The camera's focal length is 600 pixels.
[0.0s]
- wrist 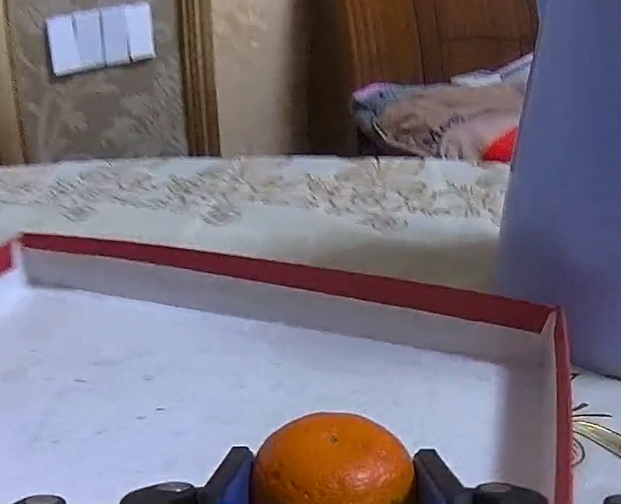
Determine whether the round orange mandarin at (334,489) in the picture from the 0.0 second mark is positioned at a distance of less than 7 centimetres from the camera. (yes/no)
no
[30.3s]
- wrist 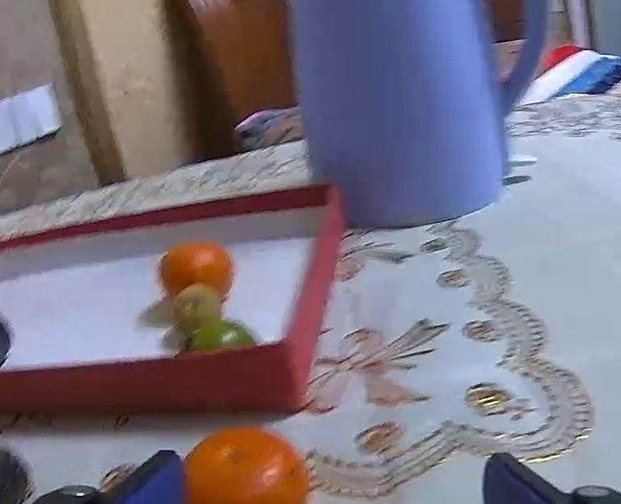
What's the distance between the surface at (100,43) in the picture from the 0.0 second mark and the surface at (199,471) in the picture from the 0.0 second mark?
about 84.7 centimetres
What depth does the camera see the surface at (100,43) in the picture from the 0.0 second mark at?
about 89.5 centimetres
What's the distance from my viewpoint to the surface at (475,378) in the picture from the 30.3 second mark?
about 24.4 centimetres
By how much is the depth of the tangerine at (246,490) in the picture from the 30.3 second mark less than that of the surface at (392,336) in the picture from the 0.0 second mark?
12.0 centimetres
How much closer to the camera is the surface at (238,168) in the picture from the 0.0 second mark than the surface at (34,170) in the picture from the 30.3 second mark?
51.8 centimetres
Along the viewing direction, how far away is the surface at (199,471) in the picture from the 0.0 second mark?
about 22.7 centimetres
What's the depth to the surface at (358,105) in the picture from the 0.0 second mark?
about 108.7 centimetres
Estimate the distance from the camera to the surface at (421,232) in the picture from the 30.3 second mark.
about 40.1 centimetres
